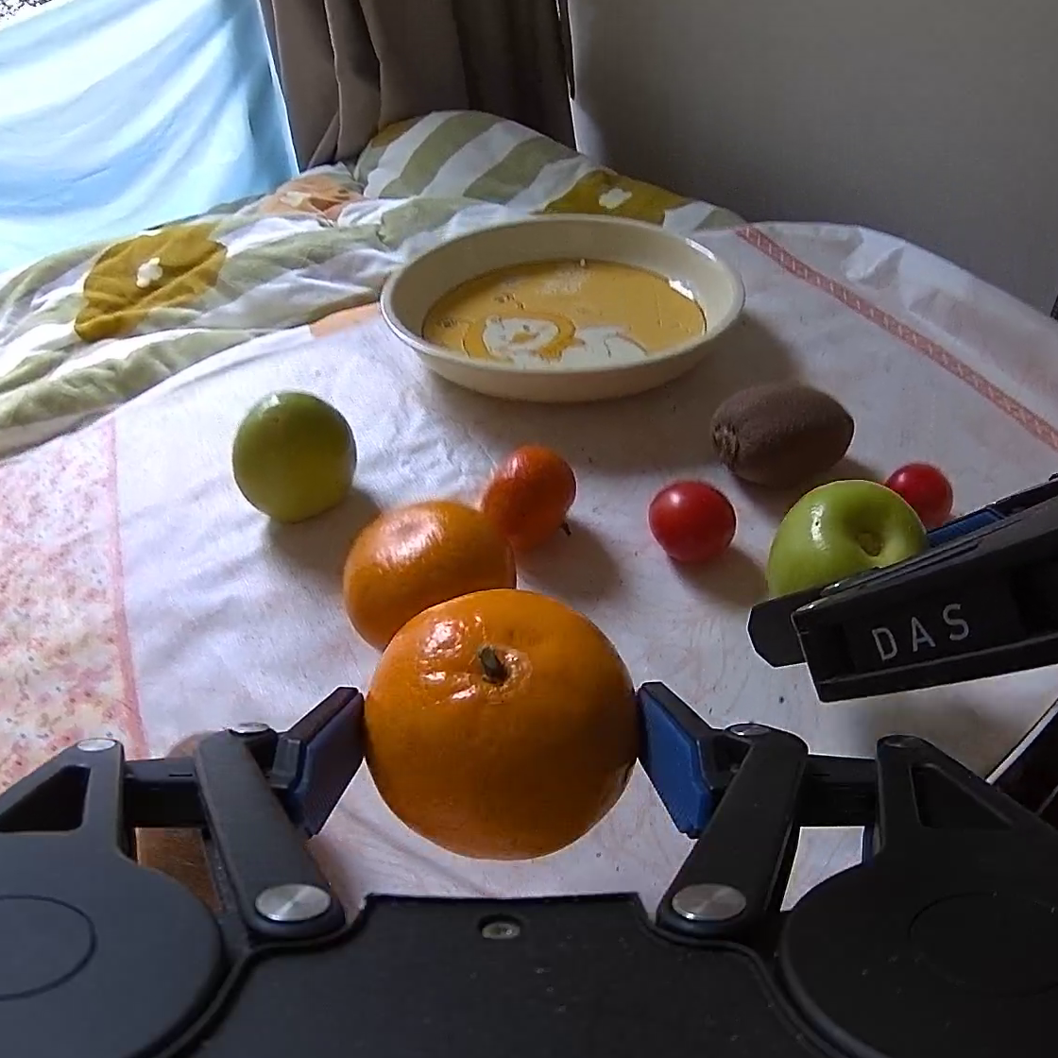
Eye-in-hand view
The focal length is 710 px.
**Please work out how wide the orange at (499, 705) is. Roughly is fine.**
About 53 mm.

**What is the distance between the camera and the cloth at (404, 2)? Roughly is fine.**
About 1011 mm.

